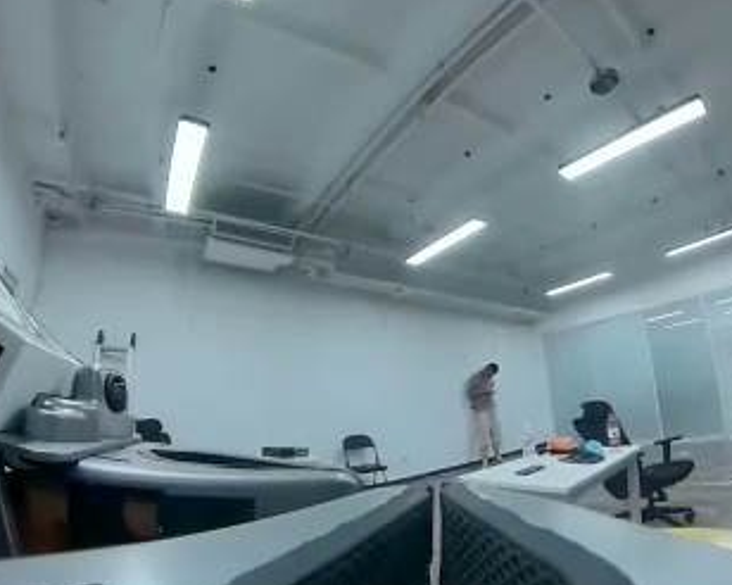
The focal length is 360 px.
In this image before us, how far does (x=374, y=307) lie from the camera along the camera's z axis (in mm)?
5401

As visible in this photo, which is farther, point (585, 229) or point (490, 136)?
point (585, 229)

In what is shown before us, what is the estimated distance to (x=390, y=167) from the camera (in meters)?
3.95

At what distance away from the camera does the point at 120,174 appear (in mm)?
3439

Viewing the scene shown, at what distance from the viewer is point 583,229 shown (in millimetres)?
5309

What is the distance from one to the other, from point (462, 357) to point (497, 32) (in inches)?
193.28

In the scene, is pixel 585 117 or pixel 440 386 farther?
pixel 440 386

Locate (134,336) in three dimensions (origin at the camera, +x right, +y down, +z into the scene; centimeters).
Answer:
(-253.7, 45.3, 371.9)

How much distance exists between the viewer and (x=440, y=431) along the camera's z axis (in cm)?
527.6

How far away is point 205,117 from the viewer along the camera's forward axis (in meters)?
2.90

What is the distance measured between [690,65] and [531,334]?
572.2cm

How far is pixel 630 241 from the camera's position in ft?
17.88

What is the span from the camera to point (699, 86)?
7.363ft

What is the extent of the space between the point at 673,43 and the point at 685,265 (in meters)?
4.27

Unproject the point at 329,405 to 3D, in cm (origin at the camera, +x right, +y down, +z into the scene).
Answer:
(-50.7, 146.6, 462.8)

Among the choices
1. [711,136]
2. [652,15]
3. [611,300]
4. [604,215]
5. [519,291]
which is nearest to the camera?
[652,15]

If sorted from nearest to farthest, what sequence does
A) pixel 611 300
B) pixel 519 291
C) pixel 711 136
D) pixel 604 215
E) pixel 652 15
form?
pixel 652 15, pixel 711 136, pixel 604 215, pixel 611 300, pixel 519 291

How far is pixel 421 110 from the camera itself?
2.79m

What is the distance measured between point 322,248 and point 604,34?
3812 millimetres

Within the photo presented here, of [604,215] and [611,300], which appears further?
[611,300]

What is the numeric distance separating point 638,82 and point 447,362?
470.0 cm

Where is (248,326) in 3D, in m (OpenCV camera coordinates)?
(-1.460, 0.416, 4.463)

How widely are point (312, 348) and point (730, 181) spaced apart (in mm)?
6458
